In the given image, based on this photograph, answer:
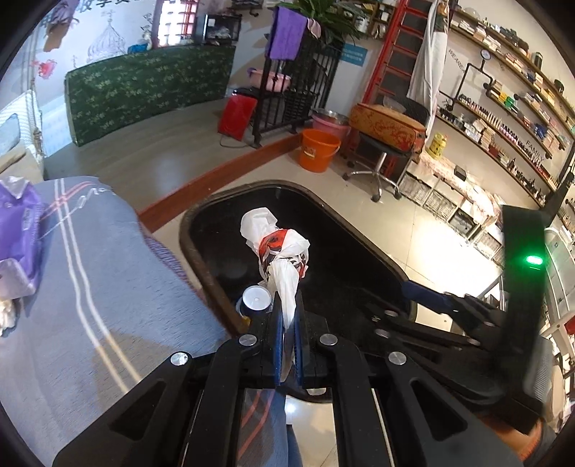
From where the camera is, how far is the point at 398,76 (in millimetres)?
1208

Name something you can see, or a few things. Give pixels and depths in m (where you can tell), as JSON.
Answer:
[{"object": "orange bucket", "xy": [318, 149], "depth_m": 1.403}, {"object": "stool", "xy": [381, 158], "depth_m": 1.456}, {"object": "black trash bin", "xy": [359, 252], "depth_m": 0.288}, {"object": "grey striped bed", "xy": [90, 269]}, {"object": "purple bag", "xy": [18, 223]}]

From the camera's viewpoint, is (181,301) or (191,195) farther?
(191,195)

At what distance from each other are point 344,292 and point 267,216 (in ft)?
0.732

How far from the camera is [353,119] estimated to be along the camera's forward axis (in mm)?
1270

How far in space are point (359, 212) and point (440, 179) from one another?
79.4cm

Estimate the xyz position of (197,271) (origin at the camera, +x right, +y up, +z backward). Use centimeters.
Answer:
(-9.0, -2.9, -20.4)

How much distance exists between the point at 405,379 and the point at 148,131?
1975 mm

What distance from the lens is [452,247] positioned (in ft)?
4.445

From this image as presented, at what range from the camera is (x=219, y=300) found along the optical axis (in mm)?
187

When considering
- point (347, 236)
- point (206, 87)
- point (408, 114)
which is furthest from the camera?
point (206, 87)

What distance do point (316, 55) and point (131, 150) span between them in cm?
175.6

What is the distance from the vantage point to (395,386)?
0.050 meters

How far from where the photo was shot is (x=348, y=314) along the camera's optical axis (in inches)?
13.21

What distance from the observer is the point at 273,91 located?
3.759ft

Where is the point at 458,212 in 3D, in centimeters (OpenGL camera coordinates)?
(141.9, 24.4, -143.7)

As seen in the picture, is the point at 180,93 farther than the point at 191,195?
Yes

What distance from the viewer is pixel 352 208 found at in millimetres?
1352
